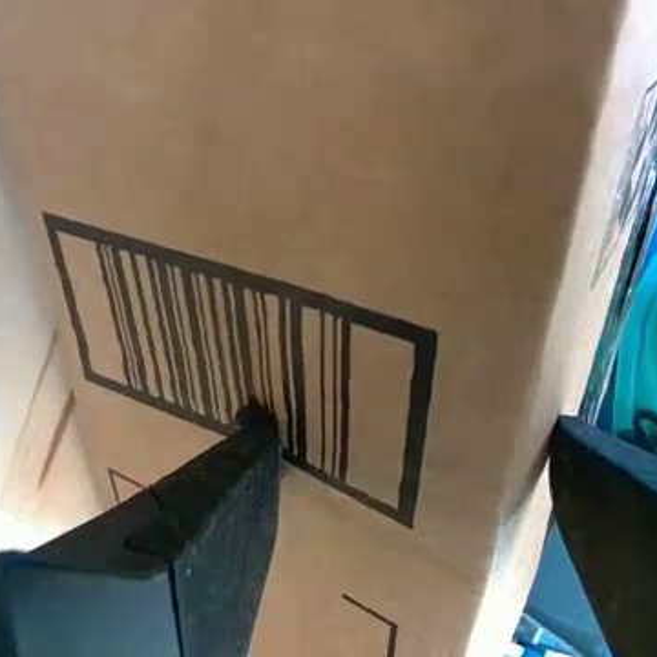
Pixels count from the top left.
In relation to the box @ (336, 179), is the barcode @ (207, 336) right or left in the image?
left
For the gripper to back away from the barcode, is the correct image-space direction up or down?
down
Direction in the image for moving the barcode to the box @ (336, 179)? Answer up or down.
up
